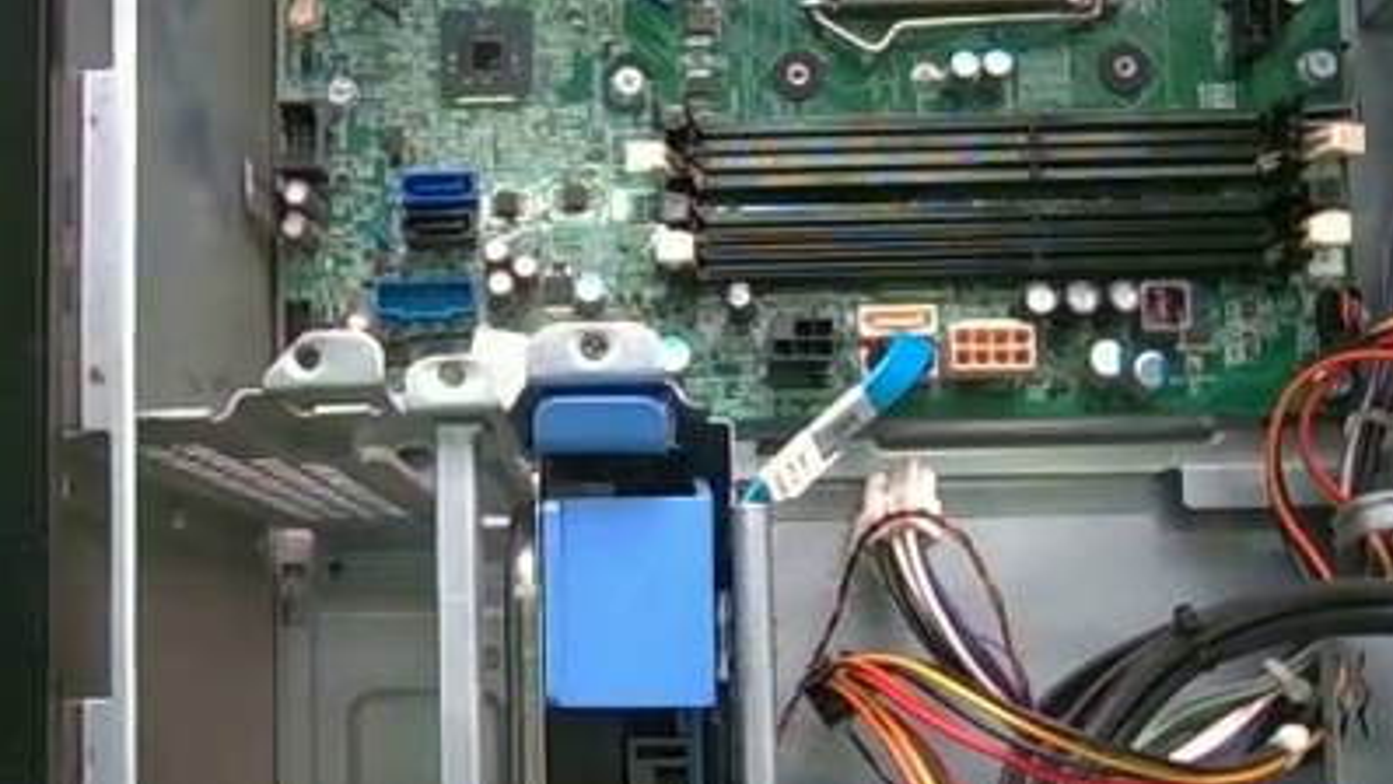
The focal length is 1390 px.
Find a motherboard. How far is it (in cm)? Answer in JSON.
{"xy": [785, 40], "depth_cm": 32.4}
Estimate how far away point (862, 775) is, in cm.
32.4
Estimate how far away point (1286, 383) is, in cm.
31.3
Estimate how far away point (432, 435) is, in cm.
18.8
